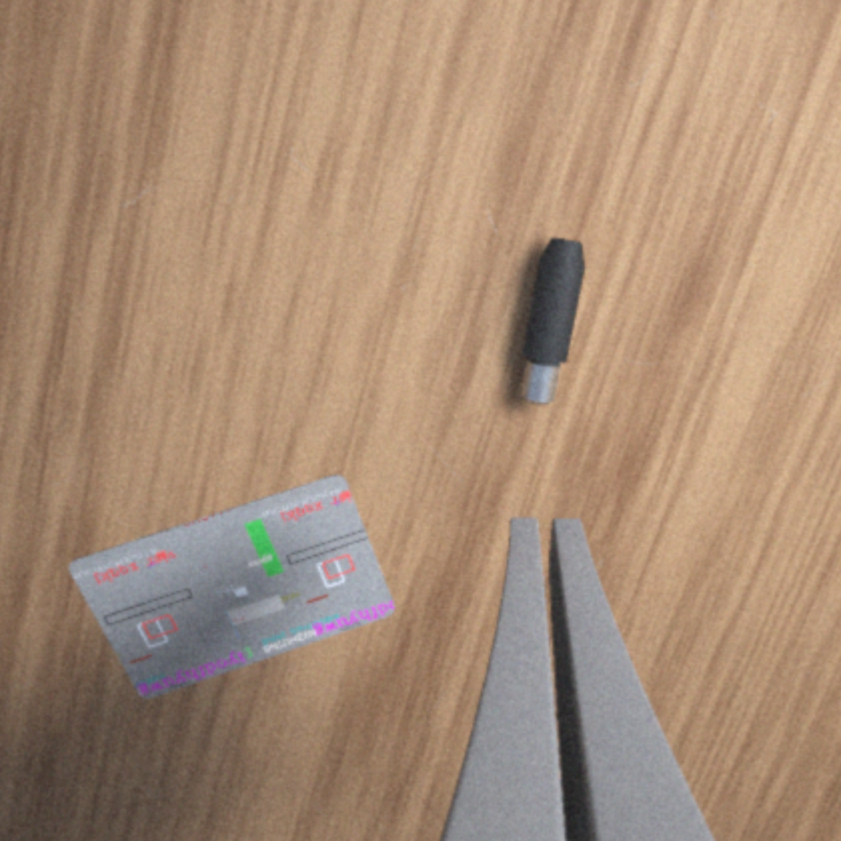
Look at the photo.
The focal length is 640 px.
Distance from the fingertips to the card near x=235, y=585: 0.129 m.
The separation between the fingertips and the plug near x=551, y=319 measures 0.079 m.
From the end effector fingertips to pixel x=59, y=785 it is 0.208 m.
